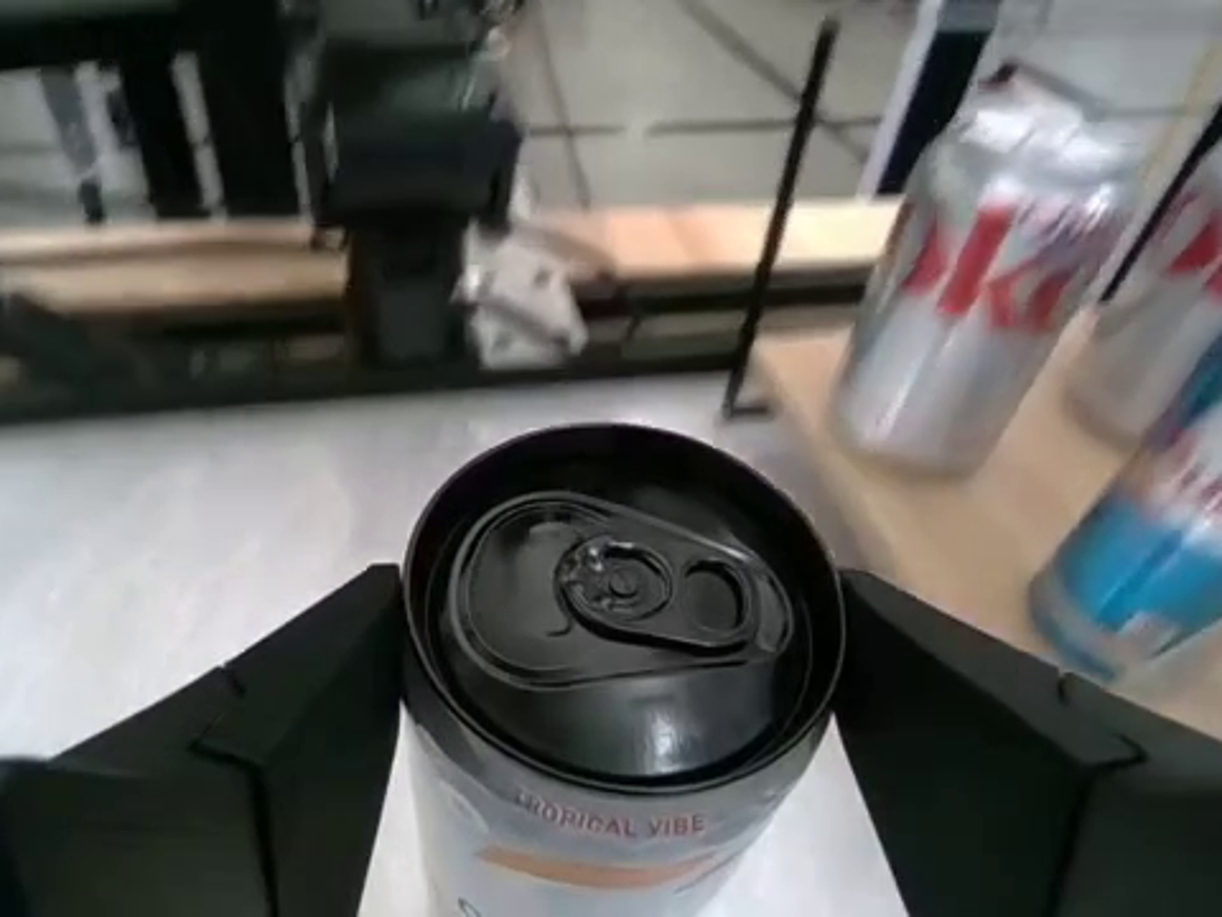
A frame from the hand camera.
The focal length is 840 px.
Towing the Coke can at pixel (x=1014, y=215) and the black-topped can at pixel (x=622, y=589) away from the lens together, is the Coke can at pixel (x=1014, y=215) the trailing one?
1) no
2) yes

1

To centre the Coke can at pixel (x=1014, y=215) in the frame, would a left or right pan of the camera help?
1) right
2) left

1

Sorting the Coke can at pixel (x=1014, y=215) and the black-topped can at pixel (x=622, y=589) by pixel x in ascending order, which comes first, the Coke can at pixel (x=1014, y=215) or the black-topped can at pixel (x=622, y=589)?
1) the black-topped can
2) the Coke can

1

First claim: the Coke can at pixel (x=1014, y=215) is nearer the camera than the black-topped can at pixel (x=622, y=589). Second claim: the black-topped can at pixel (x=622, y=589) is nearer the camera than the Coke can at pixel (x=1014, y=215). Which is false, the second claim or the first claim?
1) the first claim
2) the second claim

1

